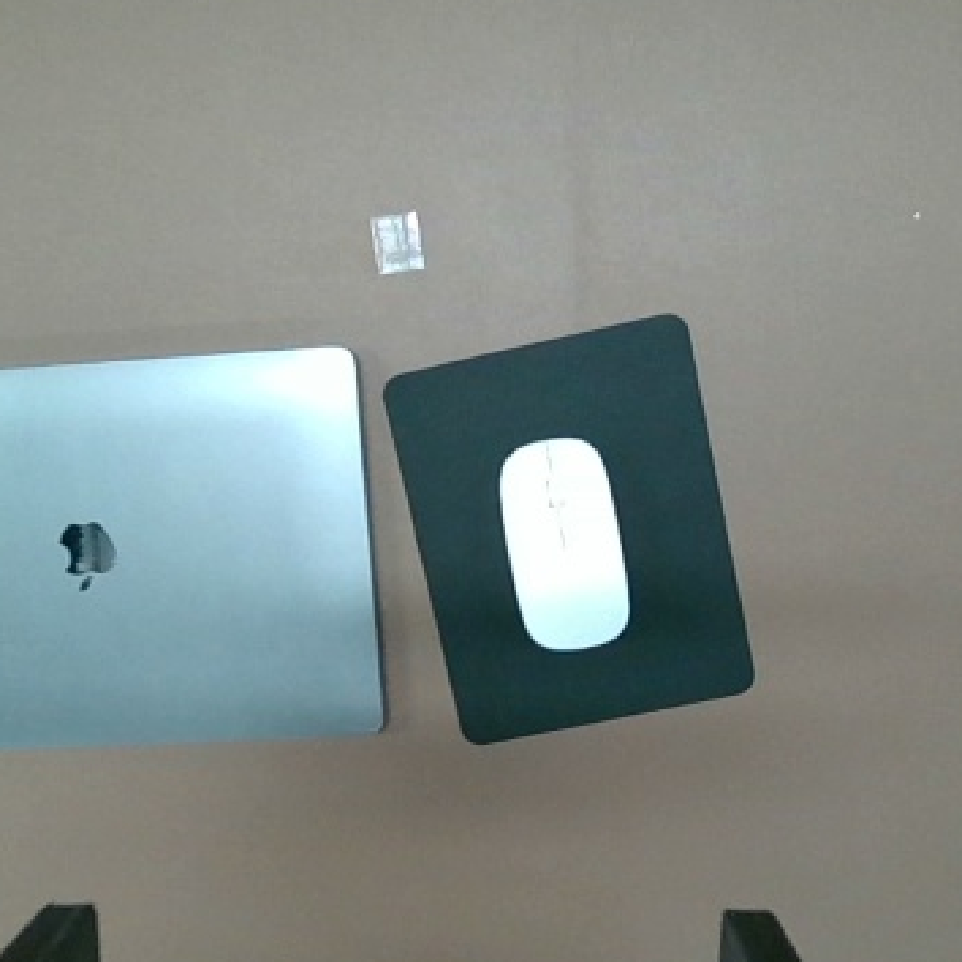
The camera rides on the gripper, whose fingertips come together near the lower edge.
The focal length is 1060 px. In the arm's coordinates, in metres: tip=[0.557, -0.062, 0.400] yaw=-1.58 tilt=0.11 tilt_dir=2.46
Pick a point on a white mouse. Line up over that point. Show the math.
White mouse: pixel (558, 509)
Where the gripper would land: (512, 519)
Offset right in the image ≈ 0.024 m
Offset up in the image ≈ 0.005 m
Image right, in the arm's axes = (cos(yaw), sin(yaw)) = (cos(-1.58), sin(-1.58)) = (-0.009, -1.000)
Image up, in the arm's axes = (-sin(yaw), cos(yaw)) = (1.000, -0.009)
Move = offset right × image right + offset up × image up = 0.024 × (-0.009, -1.000) + 0.005 × (1.000, -0.009) = (0.005, -0.024) m
Target = tip + move = (0.557, -0.062) + (0.005, -0.024) = (0.562, -0.086) m
Length of the move = √(0.005² + (-0.024)²) = 0.025 m
Lined up before the move (within 0.02 m)? 0.025 ≥ 0.02, so no
